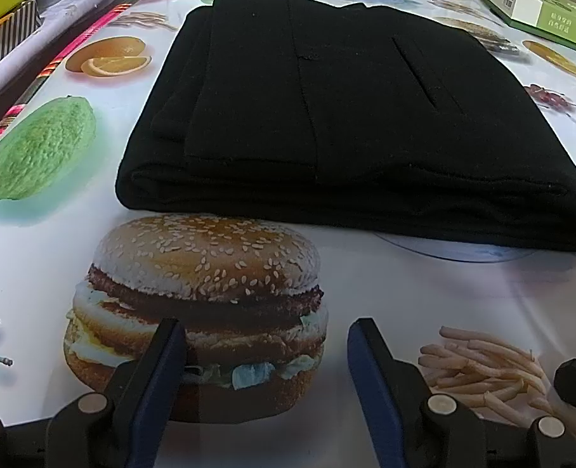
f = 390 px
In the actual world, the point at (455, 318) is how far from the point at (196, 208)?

0.109 m

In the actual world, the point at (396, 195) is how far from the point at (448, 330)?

0.056 m

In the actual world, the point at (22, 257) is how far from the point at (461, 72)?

0.247 m

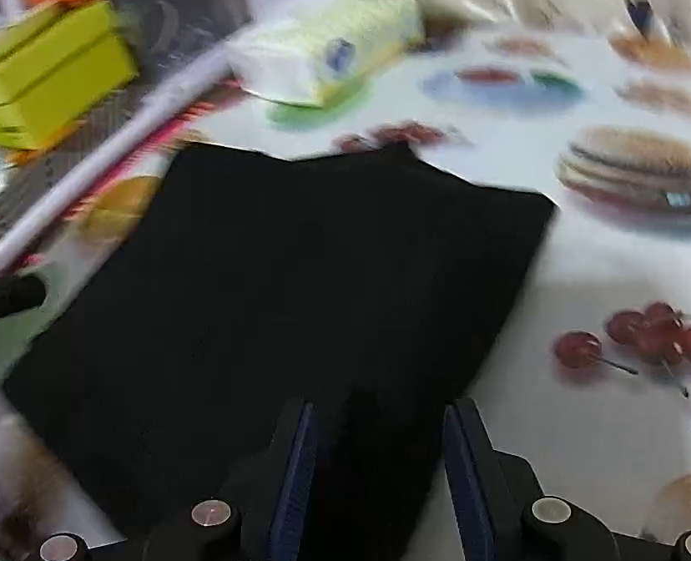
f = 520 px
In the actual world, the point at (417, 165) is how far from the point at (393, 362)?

0.112 m

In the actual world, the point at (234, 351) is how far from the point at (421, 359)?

0.072 m

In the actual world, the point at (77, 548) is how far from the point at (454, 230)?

0.172 m

